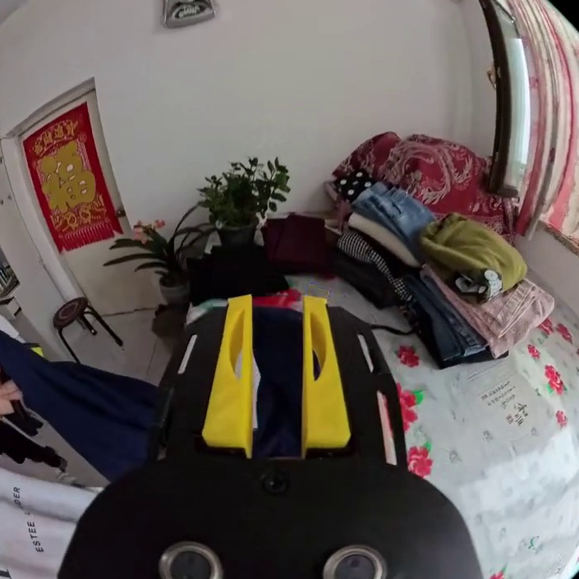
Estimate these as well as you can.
[INFO] distance to the point at (67, 333) minus distance to the point at (175, 291) (metres): 0.26
[INFO] range the point at (276, 250) to the point at (177, 186) (metres): 0.89
[INFO] the point at (89, 354) depth value (metres): 1.56
[INFO] depth to the point at (177, 186) (metres): 1.26
[INFO] Distance (the point at (67, 333), the point at (424, 196)) (metres): 3.14
